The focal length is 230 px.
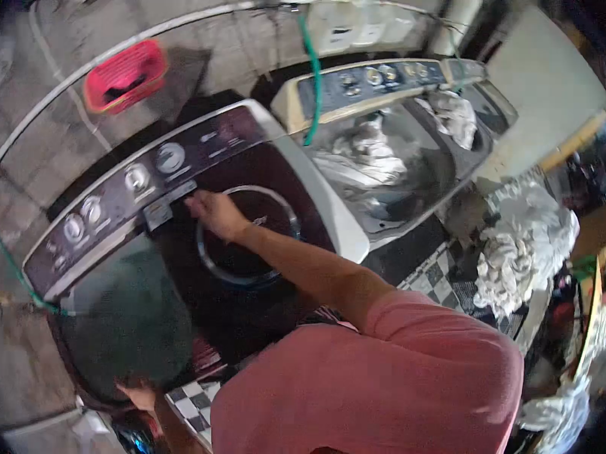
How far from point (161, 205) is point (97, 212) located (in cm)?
16.7

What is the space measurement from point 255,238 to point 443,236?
5.487 ft

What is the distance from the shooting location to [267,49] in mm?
664

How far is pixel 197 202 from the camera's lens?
387mm

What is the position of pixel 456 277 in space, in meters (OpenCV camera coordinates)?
(1.206, 0.395, 1.505)

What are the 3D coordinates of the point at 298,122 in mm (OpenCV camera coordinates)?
(-9, -290, 599)

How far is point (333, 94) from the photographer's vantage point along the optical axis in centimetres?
59.5

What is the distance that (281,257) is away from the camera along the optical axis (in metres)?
0.388

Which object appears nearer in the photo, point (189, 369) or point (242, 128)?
point (189, 369)

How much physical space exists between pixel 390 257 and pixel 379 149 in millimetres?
1029

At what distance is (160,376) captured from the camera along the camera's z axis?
40.3cm

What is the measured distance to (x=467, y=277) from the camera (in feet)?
4.872

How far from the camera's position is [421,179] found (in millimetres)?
796

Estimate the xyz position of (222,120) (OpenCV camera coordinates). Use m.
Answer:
(-0.189, -0.252, 0.485)

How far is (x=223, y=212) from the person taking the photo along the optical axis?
39.5cm

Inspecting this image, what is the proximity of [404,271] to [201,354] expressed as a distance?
4.851 ft

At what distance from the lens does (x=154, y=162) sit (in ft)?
1.424

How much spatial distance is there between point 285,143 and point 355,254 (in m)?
0.316

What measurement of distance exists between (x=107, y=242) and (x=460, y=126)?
1.228 meters
